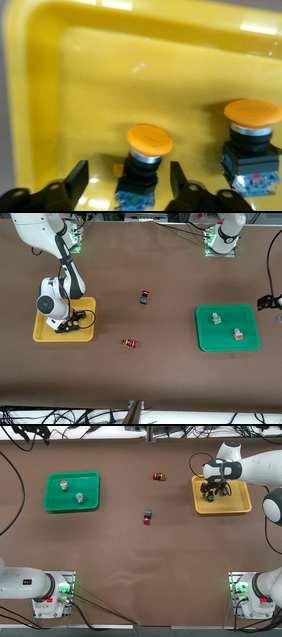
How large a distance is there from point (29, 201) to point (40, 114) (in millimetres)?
66

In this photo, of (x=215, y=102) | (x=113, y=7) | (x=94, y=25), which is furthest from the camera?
(x=215, y=102)

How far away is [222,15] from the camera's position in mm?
104

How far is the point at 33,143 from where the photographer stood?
14.1cm

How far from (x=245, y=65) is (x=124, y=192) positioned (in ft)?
0.495

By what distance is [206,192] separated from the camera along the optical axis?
111mm

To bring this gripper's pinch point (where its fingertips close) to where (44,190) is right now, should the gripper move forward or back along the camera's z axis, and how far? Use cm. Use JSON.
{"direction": "back", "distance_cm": 5.6}

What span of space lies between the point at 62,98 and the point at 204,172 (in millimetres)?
157

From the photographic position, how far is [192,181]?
0.175 m

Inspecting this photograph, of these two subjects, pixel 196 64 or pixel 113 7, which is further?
pixel 196 64

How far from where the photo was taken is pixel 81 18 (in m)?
0.123

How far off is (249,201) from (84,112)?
0.196 metres

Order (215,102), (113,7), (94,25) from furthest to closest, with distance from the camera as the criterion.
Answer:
1. (215,102)
2. (94,25)
3. (113,7)

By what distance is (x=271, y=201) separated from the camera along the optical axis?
0.593 feet

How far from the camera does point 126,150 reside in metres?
0.170

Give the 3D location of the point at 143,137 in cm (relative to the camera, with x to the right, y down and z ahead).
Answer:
(0.2, 2.7, 14.8)

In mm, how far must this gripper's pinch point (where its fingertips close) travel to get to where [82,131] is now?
58

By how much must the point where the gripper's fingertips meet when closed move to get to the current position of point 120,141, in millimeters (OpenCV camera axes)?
(-10, -26, 3)

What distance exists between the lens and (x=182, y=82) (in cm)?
14.7

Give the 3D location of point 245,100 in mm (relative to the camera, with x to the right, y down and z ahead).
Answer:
(88, -5, 143)

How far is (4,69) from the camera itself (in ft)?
0.497

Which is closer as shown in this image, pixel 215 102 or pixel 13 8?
pixel 13 8

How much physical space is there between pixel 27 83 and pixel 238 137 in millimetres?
168

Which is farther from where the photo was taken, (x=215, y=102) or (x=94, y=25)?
(x=215, y=102)

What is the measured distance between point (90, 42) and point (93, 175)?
0.436ft

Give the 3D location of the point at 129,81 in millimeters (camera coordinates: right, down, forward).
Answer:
(-12, -21, 149)

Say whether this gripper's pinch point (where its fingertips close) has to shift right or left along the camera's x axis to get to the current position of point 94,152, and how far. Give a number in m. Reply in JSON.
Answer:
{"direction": "left", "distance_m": 0.038}
